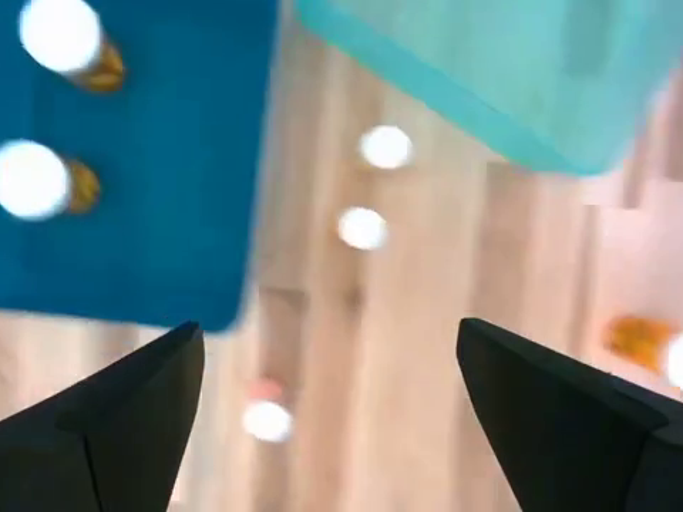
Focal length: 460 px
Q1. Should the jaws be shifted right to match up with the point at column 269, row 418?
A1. nope

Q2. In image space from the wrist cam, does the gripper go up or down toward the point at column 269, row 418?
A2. It has to go down to point at the point at column 269, row 418.

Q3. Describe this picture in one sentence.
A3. A blurry view from above a wooden surface shows two dark gripper fingers, a blue tray holding two white-capped amber bottles, a teal see-through container, and several other small white-topped objects.

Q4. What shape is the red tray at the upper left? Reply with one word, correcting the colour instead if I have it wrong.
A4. Blue

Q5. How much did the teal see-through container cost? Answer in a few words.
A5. Can't tell from the photo.

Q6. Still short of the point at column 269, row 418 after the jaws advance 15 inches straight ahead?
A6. nope

